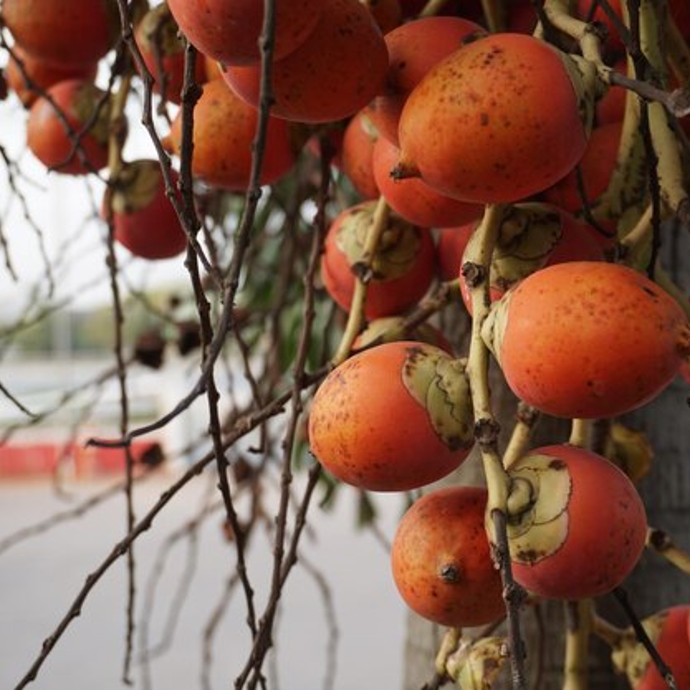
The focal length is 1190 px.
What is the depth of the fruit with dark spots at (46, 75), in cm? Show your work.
Endpoints: (9, 57), (94, 78)
Physical span ≈ 3.9 cm
Span in the image = √((94 - 9)² + (78 - 57)²) = 88 px
Depth = focal length · physical span / span in the image = 1190 · 3.9 / 88 = 52.7 cm
